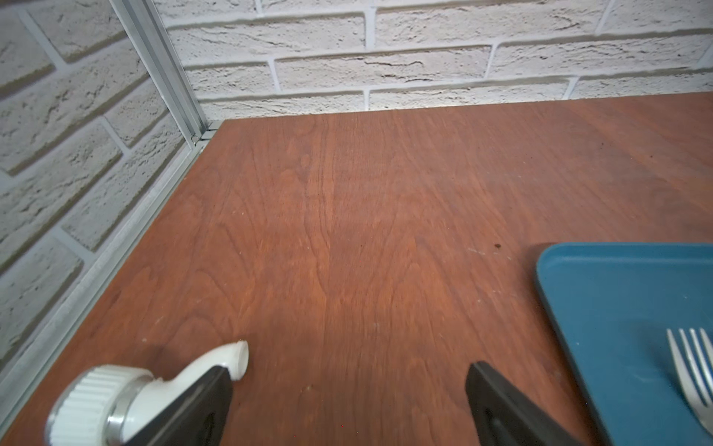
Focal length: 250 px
The depth of pixel (552, 58) exceeds that of pixel (597, 314) by 0.208 meters.
Measured in 3D, the distance from pixel (377, 29) to pixel (613, 275) is 0.365 meters.
The camera depth at pixel (381, 357) is 0.158 meters.
In camera coordinates, pixel (377, 29) has a depth of 0.344 meters.
The Euclidean distance from pixel (432, 132) to pixel (597, 314) measures 0.245 meters.
Relative to the camera, pixel (461, 281) sits at a depth of 0.189 meters.
